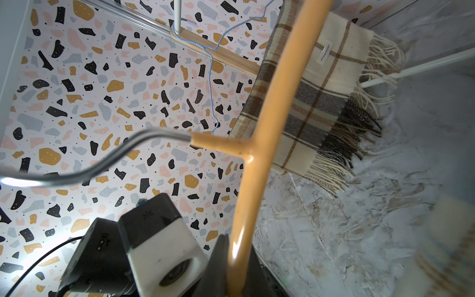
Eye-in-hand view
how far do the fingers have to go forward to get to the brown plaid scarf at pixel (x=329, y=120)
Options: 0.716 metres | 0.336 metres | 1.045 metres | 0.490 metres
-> 0.336 metres
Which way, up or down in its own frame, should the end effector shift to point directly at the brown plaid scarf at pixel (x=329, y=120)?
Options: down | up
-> down
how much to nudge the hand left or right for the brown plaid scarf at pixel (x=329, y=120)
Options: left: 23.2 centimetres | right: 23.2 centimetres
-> right: 23.2 centimetres
